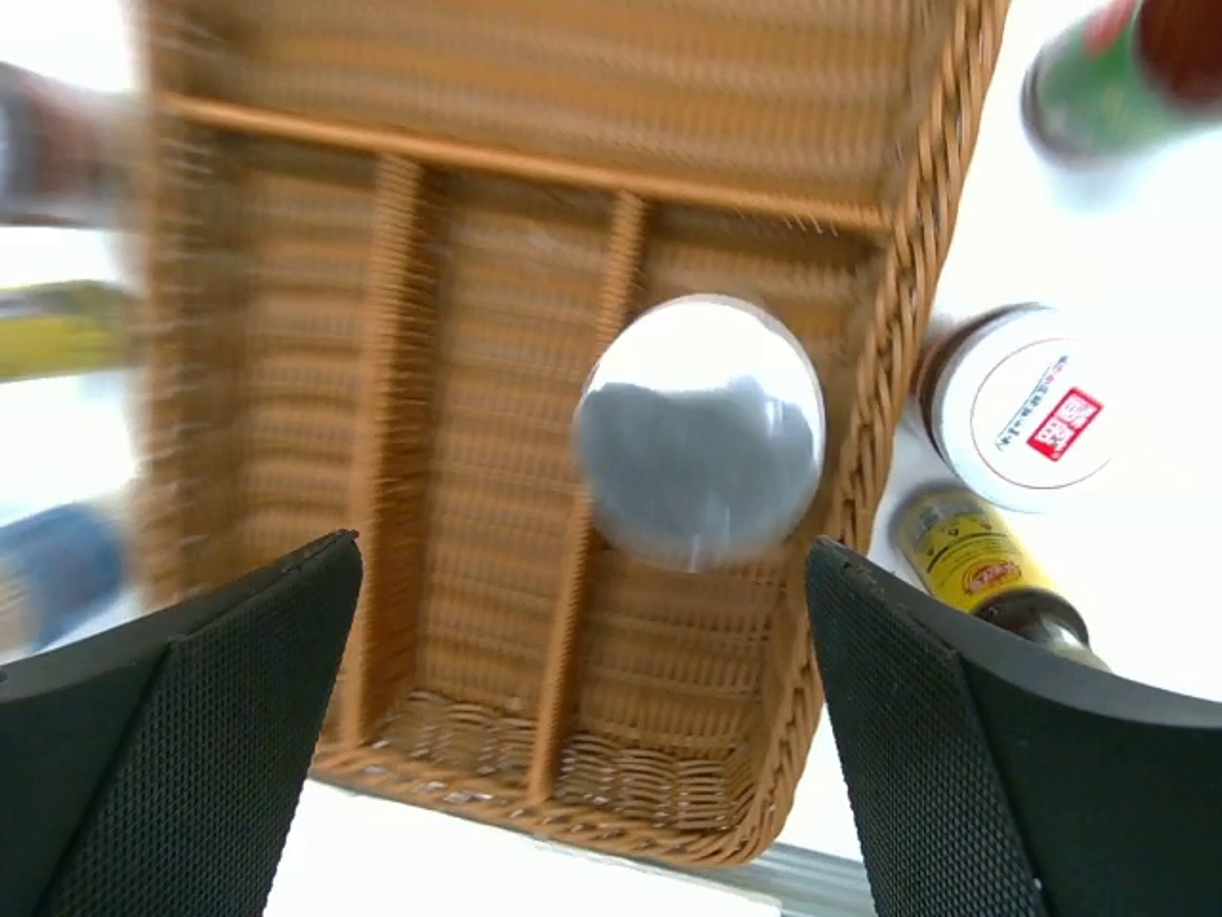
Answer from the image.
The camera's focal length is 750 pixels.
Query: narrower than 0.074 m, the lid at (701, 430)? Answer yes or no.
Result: Yes.
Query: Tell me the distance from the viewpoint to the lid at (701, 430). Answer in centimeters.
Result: 17.0 cm.
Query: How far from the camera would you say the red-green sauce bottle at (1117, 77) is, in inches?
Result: 8.4 in.
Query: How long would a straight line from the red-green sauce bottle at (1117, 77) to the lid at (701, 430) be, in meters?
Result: 0.168 m.
